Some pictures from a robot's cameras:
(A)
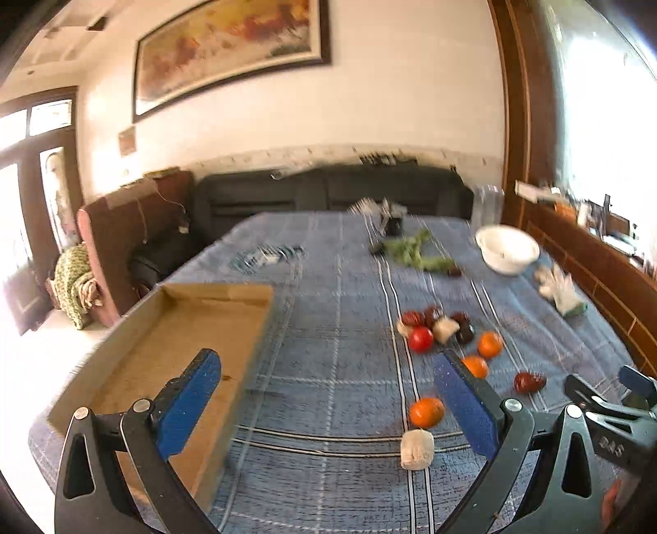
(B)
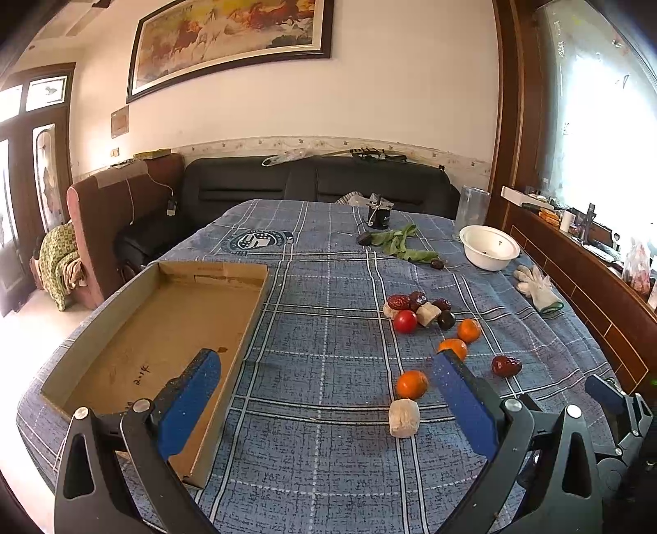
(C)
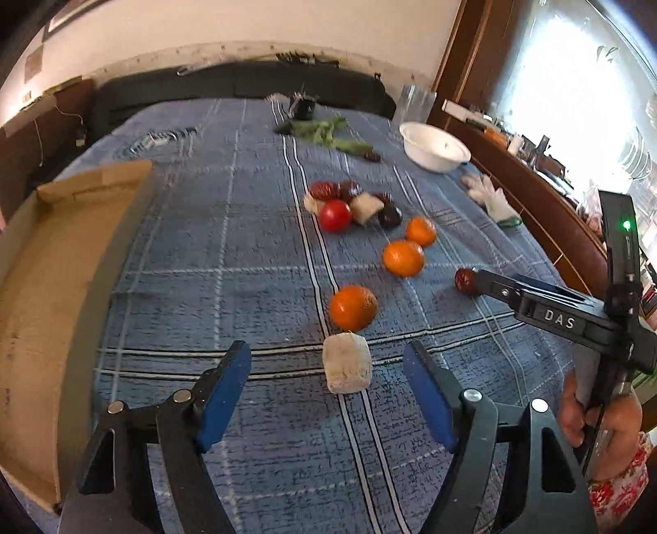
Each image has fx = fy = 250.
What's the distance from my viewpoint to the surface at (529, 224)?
Approximately 0.566 metres.
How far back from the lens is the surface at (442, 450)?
Approximately 0.119 metres.
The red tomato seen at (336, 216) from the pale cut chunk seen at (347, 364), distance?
Approximately 0.134 metres.
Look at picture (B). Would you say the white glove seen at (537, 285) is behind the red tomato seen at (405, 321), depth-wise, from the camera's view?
Yes.
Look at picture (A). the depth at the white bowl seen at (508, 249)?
Approximately 0.459 metres.
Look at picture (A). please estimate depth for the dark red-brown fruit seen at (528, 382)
Approximately 0.189 metres.
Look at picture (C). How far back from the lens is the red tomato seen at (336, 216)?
Approximately 0.217 metres.
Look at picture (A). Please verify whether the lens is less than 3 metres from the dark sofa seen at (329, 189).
Yes.
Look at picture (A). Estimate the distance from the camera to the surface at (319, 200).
Approximately 1.386 metres.
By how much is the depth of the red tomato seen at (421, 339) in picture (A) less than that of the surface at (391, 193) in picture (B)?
1.096 metres.
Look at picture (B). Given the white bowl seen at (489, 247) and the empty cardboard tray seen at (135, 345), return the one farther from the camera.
The white bowl.
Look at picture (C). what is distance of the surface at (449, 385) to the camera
Approximately 0.075 metres.
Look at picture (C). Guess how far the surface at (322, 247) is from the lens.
Approximately 0.216 metres.
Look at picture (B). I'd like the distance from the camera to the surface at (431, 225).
Approximately 0.669 metres.
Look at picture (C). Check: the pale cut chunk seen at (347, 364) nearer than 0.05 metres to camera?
No.
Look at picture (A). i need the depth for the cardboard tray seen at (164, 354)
Approximately 0.261 metres.
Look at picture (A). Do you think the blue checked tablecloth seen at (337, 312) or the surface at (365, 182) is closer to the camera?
The blue checked tablecloth seen at (337, 312).
